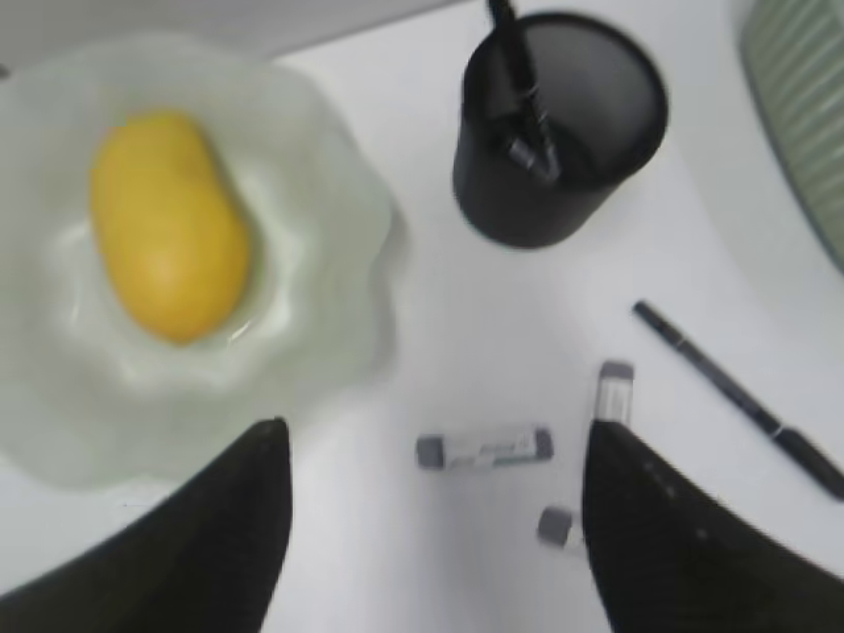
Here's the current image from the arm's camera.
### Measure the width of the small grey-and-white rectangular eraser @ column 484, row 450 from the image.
Best guess: 1.8 centimetres.

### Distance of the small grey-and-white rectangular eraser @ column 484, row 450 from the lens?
About 31.8 centimetres.

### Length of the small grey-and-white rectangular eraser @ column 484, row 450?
6.7 centimetres end to end.

